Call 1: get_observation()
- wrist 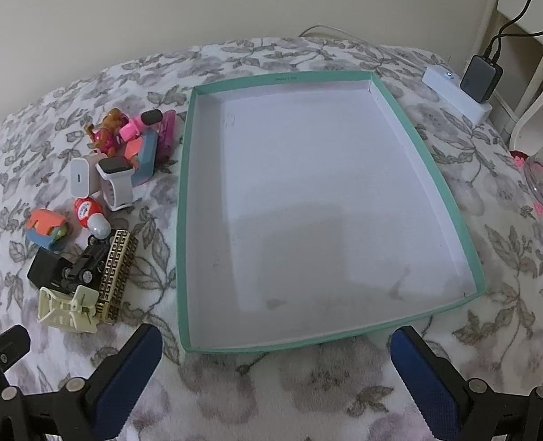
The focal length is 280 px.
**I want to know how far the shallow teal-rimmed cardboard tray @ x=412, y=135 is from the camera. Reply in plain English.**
Estimated at 0.251 m.

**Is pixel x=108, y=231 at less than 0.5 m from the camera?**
yes

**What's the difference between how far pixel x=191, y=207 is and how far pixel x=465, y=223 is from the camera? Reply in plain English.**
0.049 m, approximately.

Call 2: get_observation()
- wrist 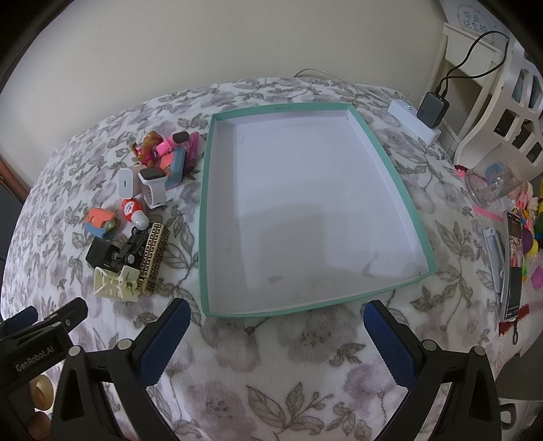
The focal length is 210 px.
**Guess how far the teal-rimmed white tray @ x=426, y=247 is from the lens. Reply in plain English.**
The teal-rimmed white tray @ x=426, y=247 sits about 0.182 m away.

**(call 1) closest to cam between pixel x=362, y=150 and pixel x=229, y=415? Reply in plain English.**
Pixel x=229, y=415 sits closer.

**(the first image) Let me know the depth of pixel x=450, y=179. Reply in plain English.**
That's 0.253 m.

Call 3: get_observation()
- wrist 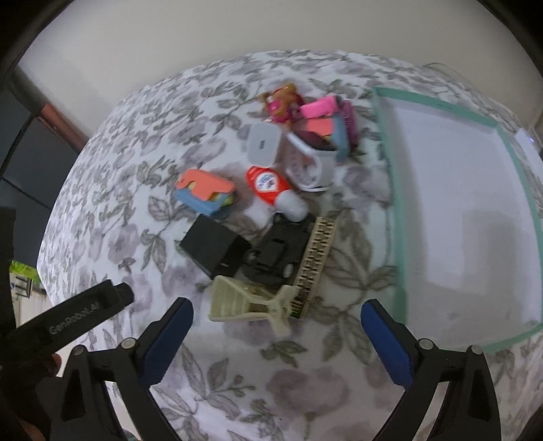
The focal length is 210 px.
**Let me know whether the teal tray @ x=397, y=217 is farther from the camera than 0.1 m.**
yes

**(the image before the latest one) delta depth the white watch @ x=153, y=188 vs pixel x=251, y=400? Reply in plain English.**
0.064 m, approximately.

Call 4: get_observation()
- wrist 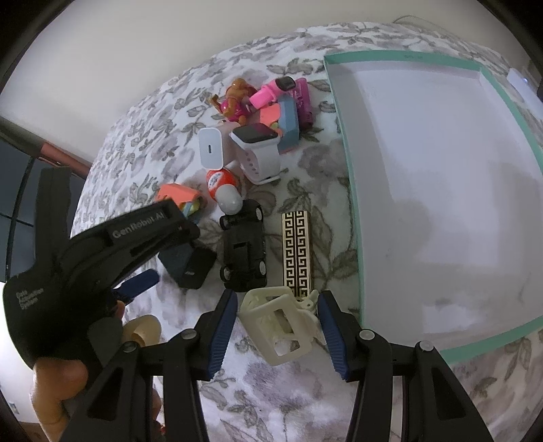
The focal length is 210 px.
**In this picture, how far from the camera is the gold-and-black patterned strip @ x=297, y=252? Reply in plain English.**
About 0.152 m from the camera.

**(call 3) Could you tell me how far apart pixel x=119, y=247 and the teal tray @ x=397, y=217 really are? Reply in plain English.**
I get 0.323 m.

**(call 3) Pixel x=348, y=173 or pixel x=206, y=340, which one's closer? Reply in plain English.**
That's pixel x=206, y=340.

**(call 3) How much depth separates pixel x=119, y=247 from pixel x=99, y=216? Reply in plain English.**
Close to 0.037 m.

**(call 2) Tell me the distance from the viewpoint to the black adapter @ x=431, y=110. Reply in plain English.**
Somewhere near 0.242 m.

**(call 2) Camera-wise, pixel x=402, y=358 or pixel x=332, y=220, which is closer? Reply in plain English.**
pixel x=402, y=358

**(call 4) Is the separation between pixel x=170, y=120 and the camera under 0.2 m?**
no

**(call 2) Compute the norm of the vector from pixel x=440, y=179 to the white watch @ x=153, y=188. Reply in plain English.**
Best guess: 0.417 m.

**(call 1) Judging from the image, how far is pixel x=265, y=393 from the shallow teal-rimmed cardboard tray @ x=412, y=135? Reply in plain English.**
0.273 m or so.

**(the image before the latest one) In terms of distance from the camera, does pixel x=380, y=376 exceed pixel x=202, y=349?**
no

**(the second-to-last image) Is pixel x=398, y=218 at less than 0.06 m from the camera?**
no

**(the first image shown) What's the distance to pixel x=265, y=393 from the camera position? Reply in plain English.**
It's roughly 0.165 m from the lens.

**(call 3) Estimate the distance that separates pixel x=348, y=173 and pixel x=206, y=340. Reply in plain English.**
About 0.207 m apart.

